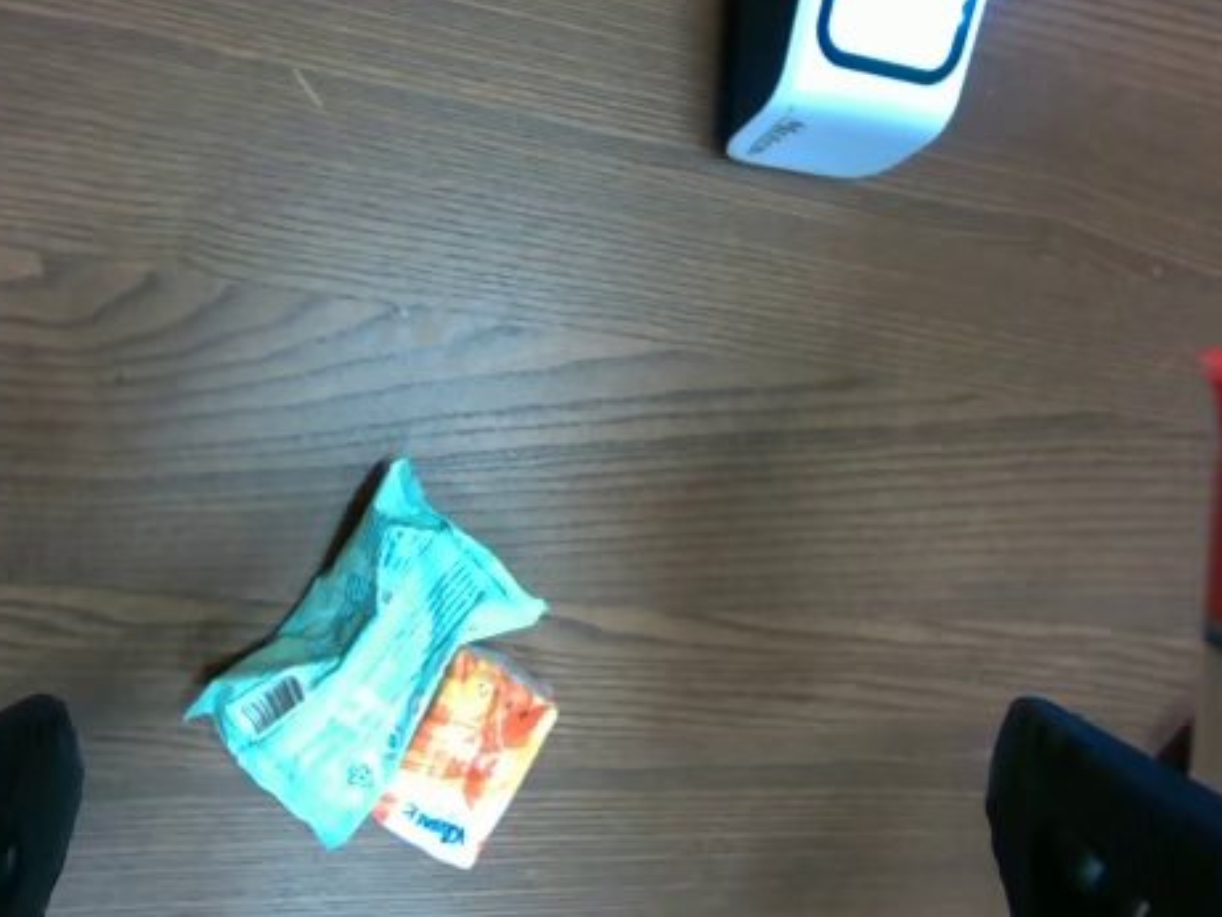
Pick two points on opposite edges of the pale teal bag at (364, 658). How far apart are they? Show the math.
Real size ≈ 12.2 cm
Edges: (257, 783), (468, 538)
Size in pixels = √((468 − 257)² + (783 − 538)²) = 323 px
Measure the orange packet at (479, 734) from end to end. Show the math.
Real size ≈ 8.0 cm
Edges: (420, 846), (515, 668)
Size in pixels = √((515 − 420)² + (846 − 668)²) = 202 px
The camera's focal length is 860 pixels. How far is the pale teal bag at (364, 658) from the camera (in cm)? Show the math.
Distance = focal length × real size / size in pixels = 860 × 12.2 / 323 = 32.5 cm
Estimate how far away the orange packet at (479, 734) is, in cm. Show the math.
Distance = focal length × real size / size in pixels = 860 × 8.0 / 202 = 34.1 cm
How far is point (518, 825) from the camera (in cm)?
37.5
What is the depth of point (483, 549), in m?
0.339
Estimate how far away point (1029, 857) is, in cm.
8.2
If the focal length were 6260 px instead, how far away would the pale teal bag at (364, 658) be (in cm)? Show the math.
Distance = focal length × real size / size in pixels = 6260 × 12.2 / 323 = 236.4 cm
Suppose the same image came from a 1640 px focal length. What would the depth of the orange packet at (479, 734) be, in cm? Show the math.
Distance = focal length × real size / size in pixels = 1640 × 8.0 / 202 = 65.0 cm
